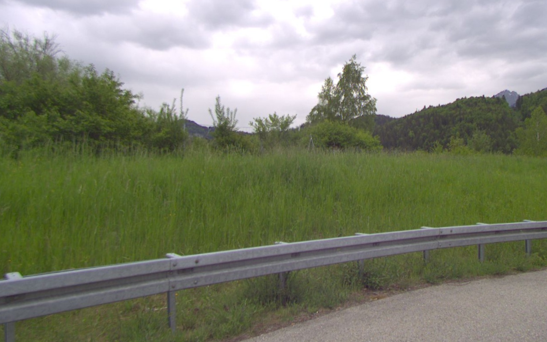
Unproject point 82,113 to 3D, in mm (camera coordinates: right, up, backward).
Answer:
(-5209, 1520, -12493)

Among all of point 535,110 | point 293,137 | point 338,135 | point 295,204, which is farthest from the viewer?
point 535,110

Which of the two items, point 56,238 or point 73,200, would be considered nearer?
point 56,238

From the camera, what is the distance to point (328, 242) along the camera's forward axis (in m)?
7.86

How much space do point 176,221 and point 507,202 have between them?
9.02m

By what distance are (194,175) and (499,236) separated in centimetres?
559

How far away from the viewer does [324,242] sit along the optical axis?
25.8 feet

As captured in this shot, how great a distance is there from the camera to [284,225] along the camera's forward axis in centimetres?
813

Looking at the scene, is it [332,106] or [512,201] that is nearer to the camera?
[512,201]

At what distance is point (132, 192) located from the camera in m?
7.54

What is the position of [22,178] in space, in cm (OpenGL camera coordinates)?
(-419, -12, -771)

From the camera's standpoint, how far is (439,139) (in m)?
40.7

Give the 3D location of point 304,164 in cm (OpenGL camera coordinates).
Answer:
(79, 15, -1094)

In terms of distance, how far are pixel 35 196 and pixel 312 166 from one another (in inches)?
239

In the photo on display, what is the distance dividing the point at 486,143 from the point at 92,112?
36.3 m

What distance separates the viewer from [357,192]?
9710 mm

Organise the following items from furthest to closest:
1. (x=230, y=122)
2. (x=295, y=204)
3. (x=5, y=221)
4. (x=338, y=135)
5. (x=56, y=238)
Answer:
(x=338, y=135), (x=230, y=122), (x=295, y=204), (x=5, y=221), (x=56, y=238)

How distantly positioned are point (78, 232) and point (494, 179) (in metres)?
13.0

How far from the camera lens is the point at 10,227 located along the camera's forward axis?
6352 millimetres

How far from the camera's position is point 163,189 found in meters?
8.48

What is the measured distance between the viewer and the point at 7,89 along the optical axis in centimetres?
1245

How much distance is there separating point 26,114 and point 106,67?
2450mm
